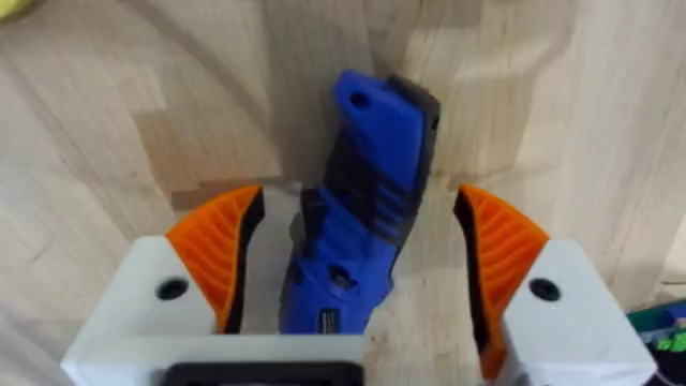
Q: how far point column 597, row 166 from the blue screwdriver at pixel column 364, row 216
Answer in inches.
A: Around 6.0 inches, point to point.
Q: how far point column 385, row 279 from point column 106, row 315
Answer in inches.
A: Around 4.7 inches, point to point.
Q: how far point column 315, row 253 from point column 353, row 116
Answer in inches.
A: Around 2.6 inches, point to point.
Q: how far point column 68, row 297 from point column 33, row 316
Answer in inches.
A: Around 1.1 inches, point to point.
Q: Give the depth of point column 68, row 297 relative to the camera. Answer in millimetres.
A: Approximately 221 millimetres.
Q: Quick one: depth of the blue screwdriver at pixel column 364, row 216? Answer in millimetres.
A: Roughly 163 millimetres.
